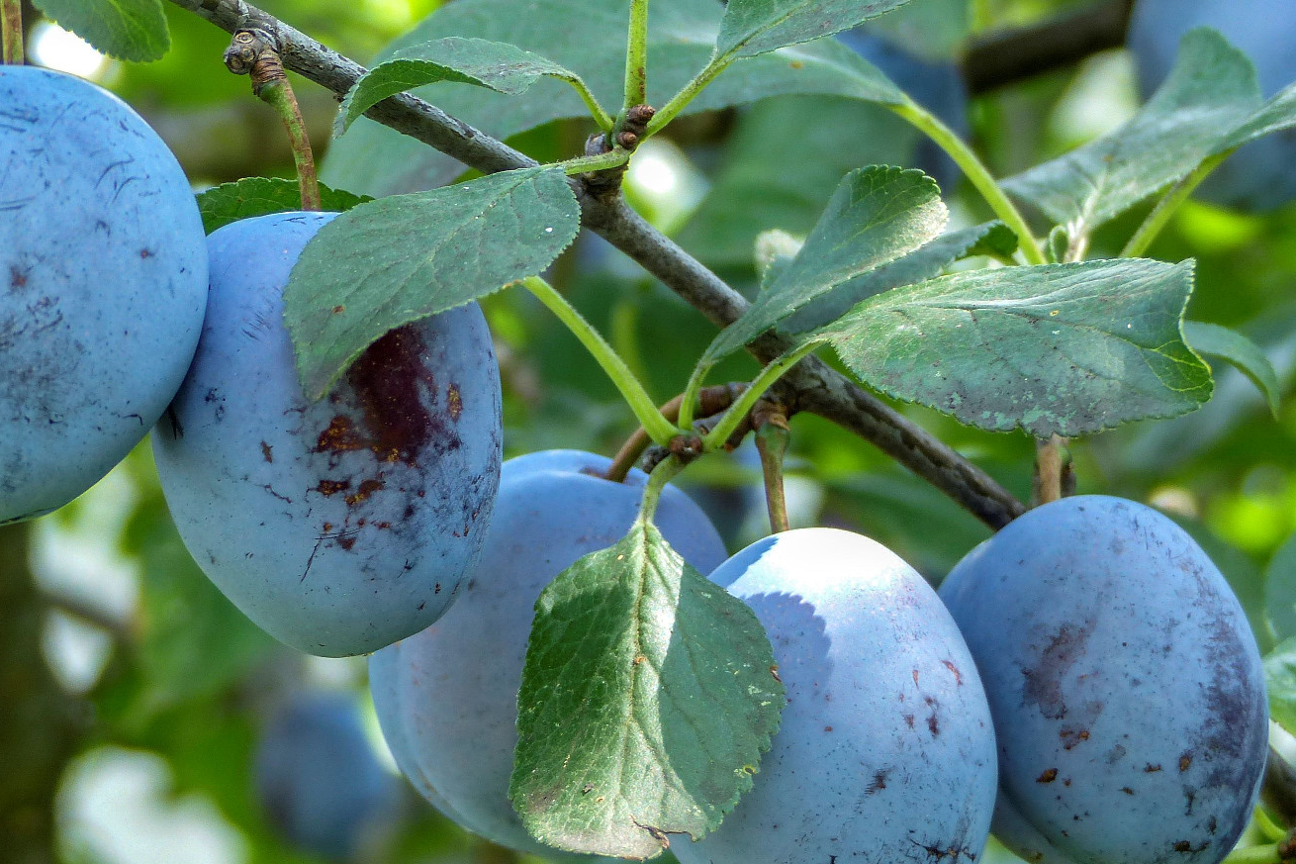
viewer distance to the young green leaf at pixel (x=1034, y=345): 249 mm
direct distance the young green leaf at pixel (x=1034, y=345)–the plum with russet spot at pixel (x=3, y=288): 99 mm
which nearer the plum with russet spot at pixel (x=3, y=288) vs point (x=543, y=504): the plum with russet spot at pixel (x=3, y=288)
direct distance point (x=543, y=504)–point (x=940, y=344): 60 mm
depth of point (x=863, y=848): 261 mm
